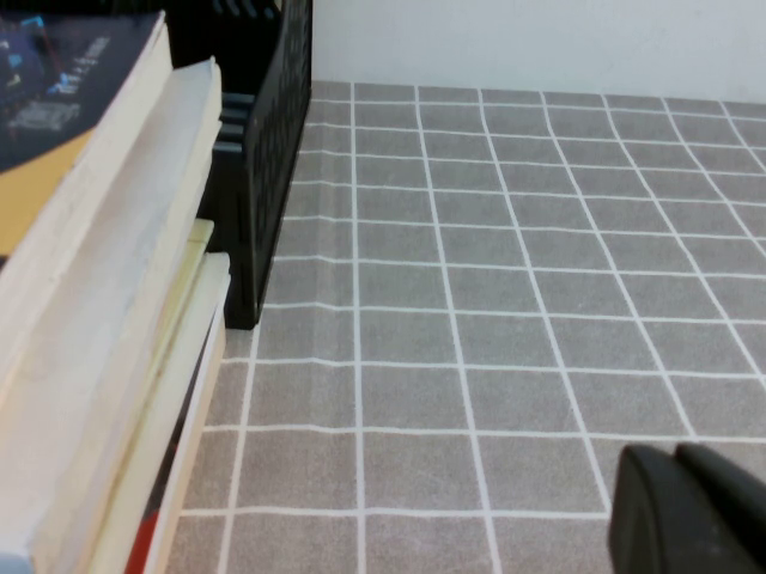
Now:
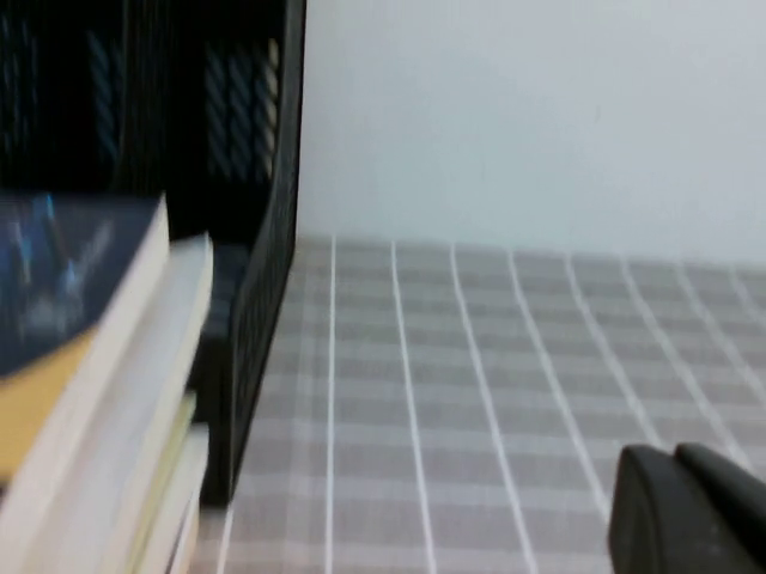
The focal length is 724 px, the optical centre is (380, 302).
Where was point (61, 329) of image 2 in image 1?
[56, 130]
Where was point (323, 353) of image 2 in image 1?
[345, 196]
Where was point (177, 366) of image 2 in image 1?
[188, 188]
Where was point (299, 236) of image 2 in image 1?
[316, 74]
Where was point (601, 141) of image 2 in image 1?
out of view
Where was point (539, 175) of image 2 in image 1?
out of view
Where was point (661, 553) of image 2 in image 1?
on the gripper
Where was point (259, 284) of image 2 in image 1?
[273, 115]
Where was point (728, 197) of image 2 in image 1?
out of view
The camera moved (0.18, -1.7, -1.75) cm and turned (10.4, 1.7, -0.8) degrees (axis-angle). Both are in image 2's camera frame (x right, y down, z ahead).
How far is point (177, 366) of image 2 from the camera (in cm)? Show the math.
Match in image 1: (188, 188)
Lens distortion: small
With the camera's turn undone = (188, 188) rotated by (-10.4, -1.7, 0.8) degrees = (168, 317)
Shift in y = 317 - 366 = -49 px
Pixels from centre = 317 - 302 = 15 px
Depth = (focal length * move down - pixels from centre * move ahead) / shift = (724 * (-1.7) - 15 * (-1.75)) / (-49) = (-1230.8 - (-26.25)) / (-49) = -1204.55 / (-49) = 24.6 cm
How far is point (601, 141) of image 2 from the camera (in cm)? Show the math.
Match in image 1: out of view, so can't triangulate
Depth: about 59.5 cm
